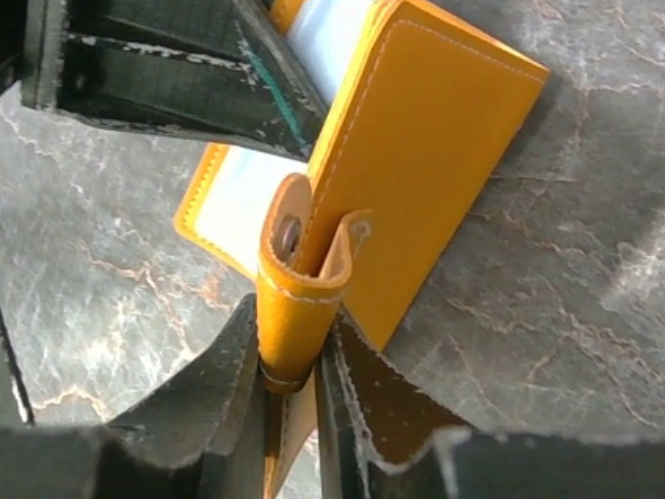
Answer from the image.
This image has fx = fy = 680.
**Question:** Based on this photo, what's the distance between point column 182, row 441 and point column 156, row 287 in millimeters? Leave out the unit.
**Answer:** 220

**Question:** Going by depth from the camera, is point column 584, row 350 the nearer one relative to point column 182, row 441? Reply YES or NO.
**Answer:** NO

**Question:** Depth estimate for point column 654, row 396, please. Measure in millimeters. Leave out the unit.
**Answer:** 156

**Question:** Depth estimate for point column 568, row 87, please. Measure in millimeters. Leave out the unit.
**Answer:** 180

